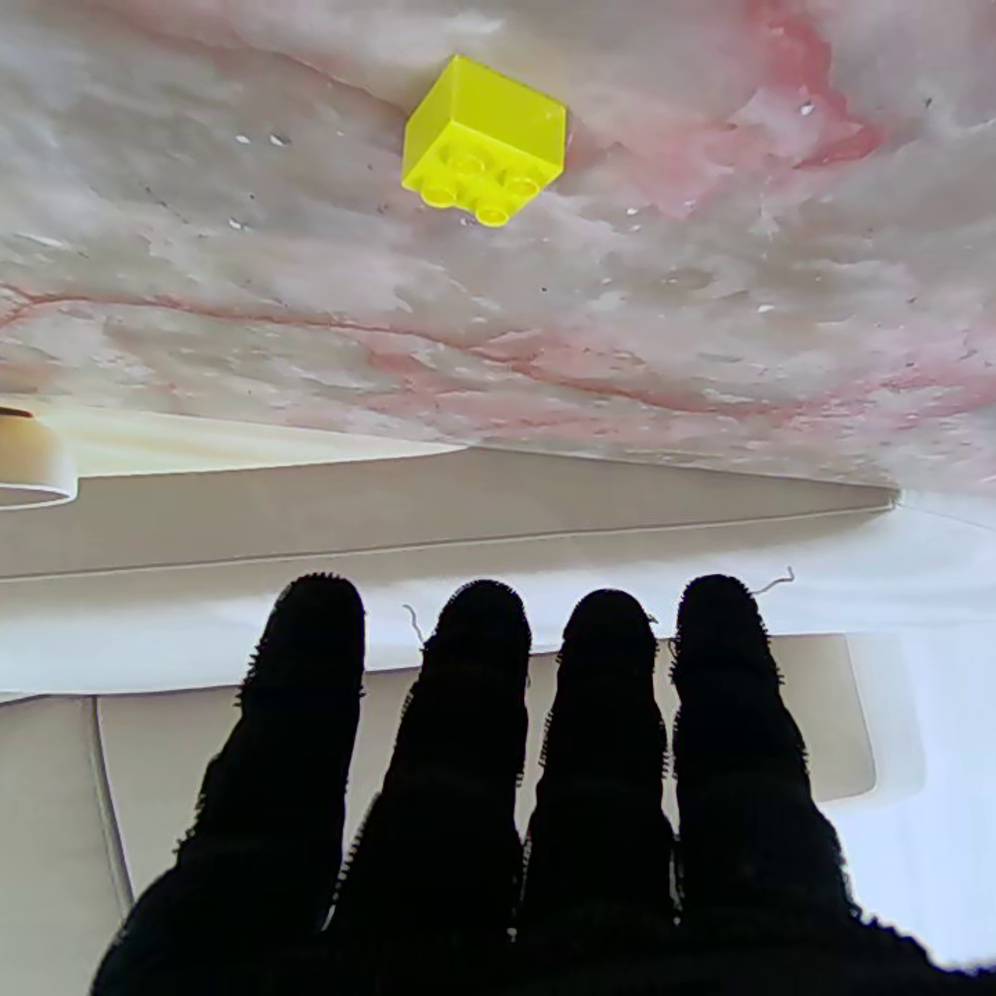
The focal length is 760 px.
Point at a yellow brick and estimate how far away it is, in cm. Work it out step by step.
Pixel: (483, 157)
Edge pixels: (412, 115), (552, 181)
Size in the image = sqrt((552 - 412)^2 + (181 - 115)^2) = 155 px
Real size: about 4.0 cm
Depth = focal length * real size / size in the image = 760 * 4.0 / 155 = 19.6 cm
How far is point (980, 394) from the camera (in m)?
0.409
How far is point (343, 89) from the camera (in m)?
0.196
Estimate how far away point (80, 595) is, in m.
0.425
